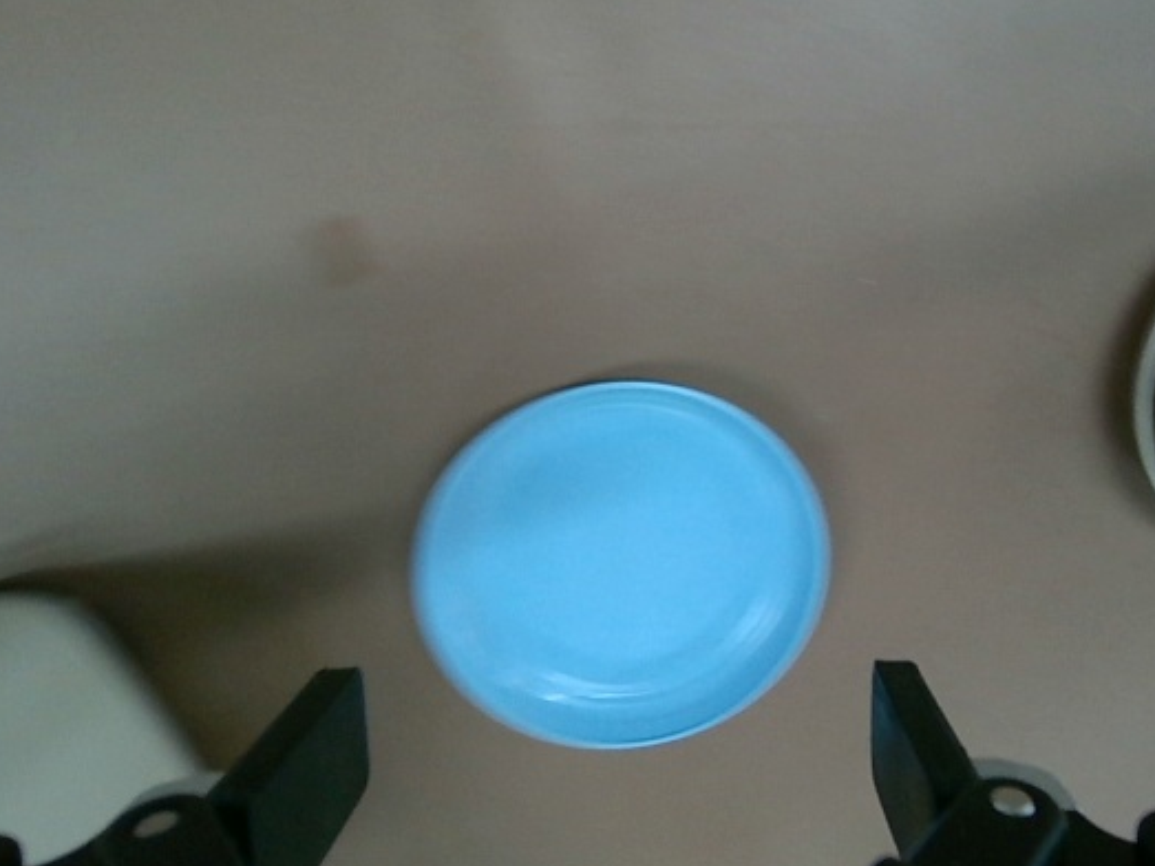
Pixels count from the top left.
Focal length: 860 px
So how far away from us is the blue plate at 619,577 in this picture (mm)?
That's 435 mm.
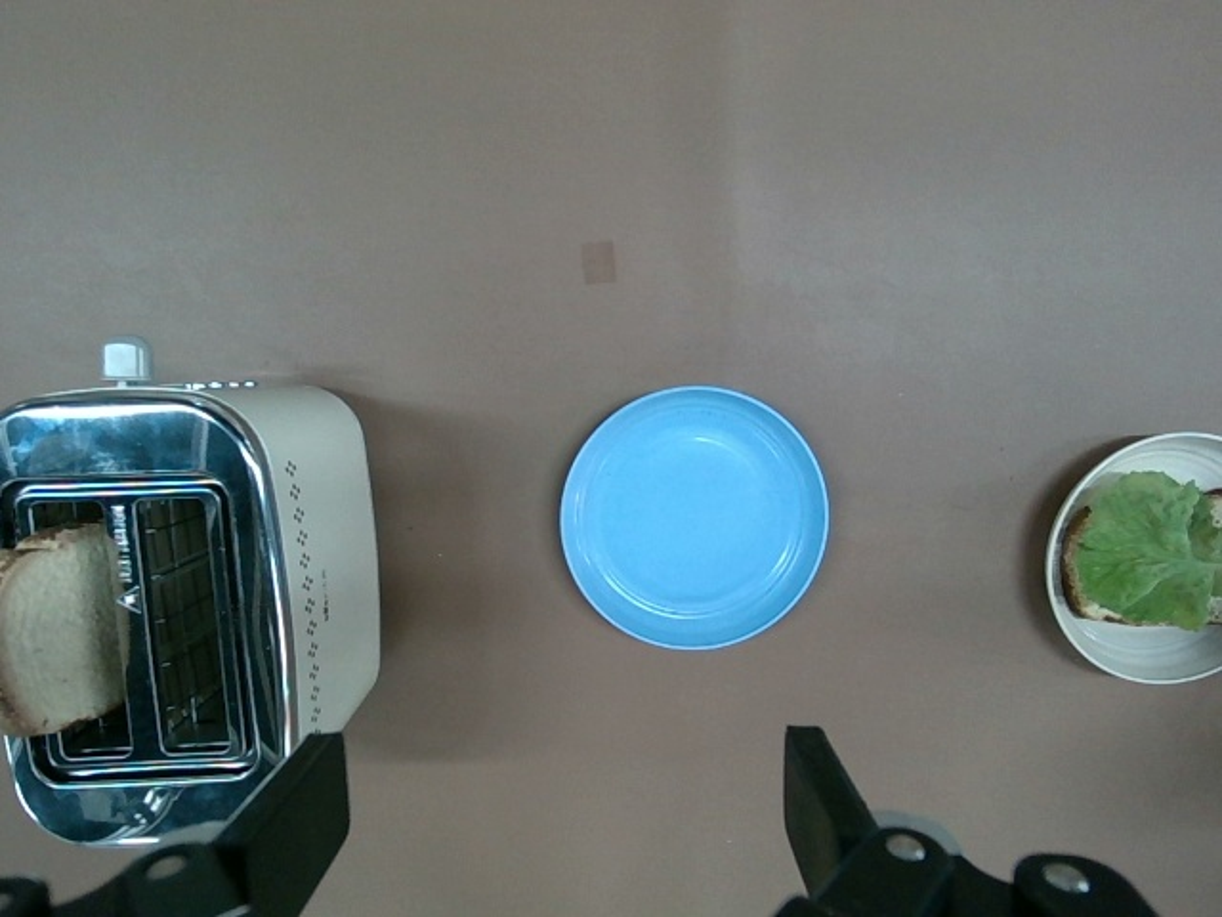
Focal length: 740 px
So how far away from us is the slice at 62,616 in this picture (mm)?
That's 365 mm.
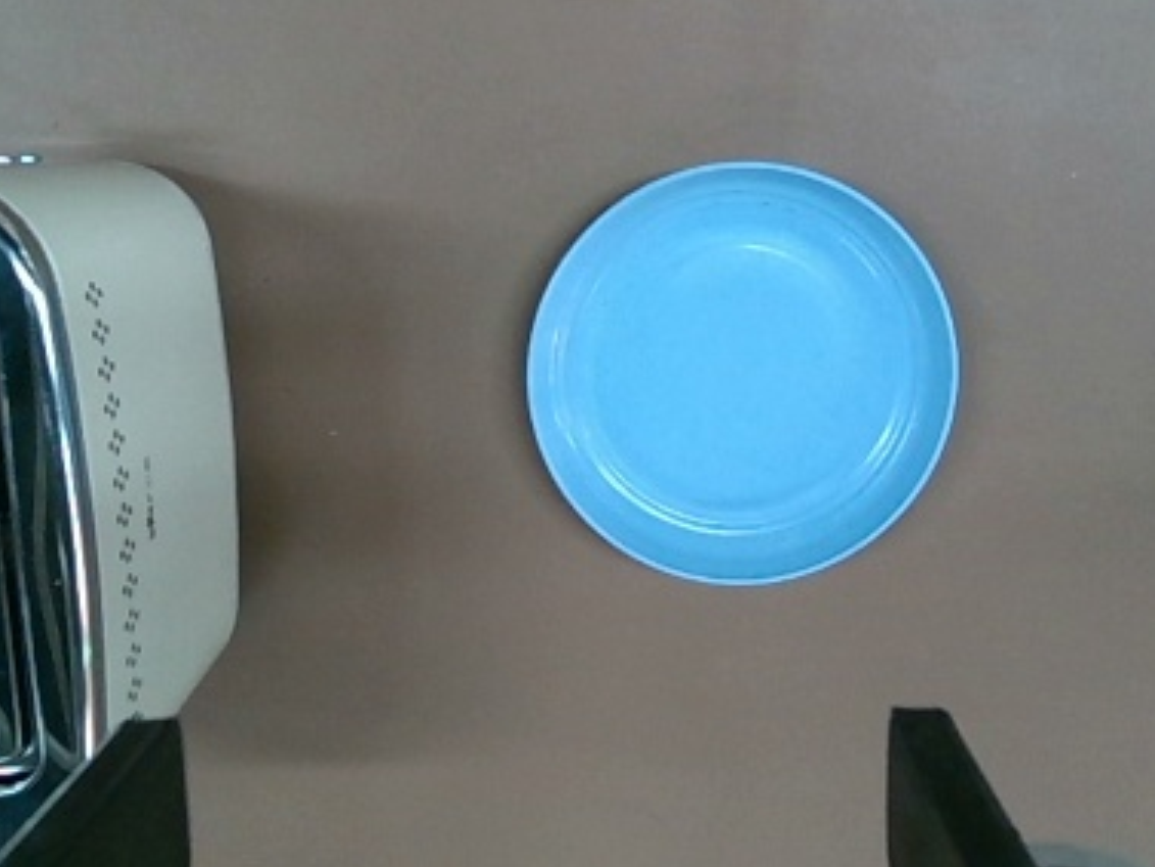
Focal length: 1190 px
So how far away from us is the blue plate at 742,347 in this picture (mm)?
That's 557 mm.
